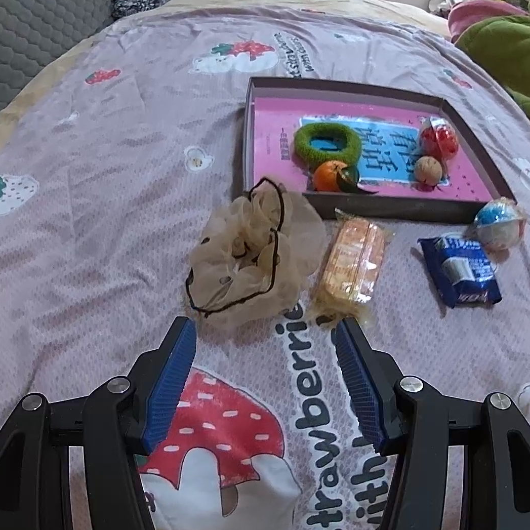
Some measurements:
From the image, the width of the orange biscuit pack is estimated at 0.039 m.
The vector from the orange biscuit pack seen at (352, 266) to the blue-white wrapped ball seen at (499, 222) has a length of 0.153 m.
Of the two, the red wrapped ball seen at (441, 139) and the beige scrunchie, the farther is the red wrapped ball.
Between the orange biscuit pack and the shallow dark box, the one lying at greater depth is the shallow dark box.
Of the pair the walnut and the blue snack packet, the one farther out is the walnut.
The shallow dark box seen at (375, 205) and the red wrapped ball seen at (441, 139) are 0.129 m apart.
